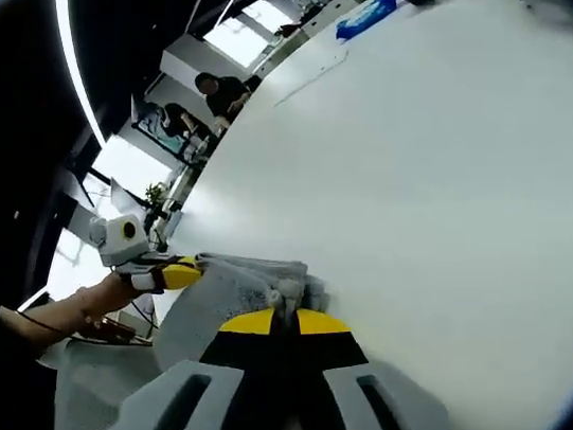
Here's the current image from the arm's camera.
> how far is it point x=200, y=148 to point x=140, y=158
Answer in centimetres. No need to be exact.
276 centimetres
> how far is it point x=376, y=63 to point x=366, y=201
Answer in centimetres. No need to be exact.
22 centimetres
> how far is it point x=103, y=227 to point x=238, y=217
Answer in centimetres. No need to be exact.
20 centimetres
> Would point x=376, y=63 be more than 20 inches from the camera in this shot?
No
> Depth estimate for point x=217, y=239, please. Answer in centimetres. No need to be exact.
34 centimetres
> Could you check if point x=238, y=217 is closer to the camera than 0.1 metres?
No
